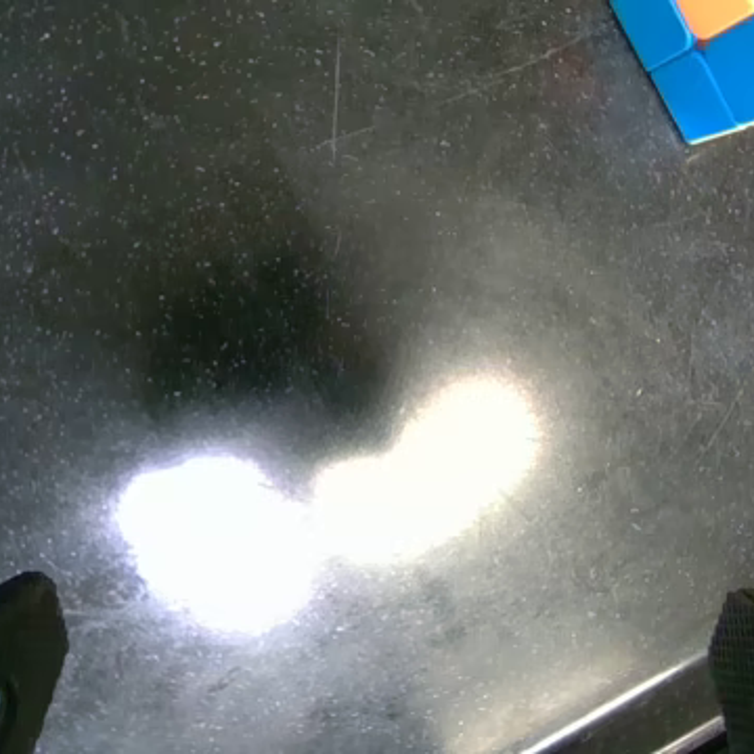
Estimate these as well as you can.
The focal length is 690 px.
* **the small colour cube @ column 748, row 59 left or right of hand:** right
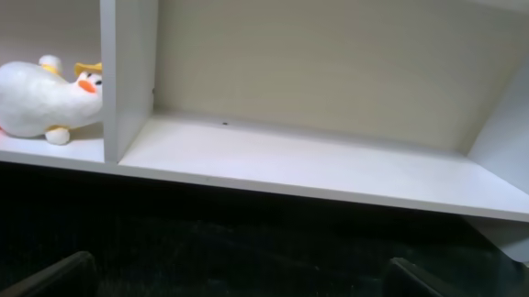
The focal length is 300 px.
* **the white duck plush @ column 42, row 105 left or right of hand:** left
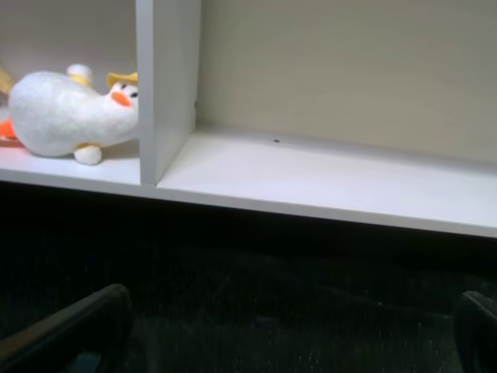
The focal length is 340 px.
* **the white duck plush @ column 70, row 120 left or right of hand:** left
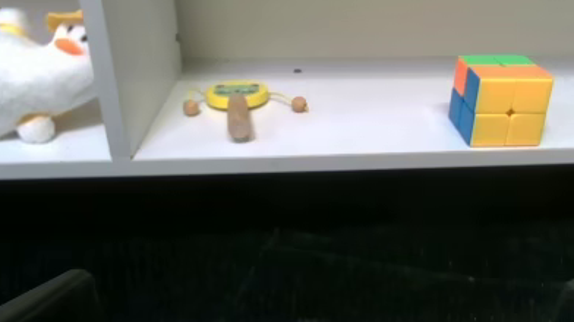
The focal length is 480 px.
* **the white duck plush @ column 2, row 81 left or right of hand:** left
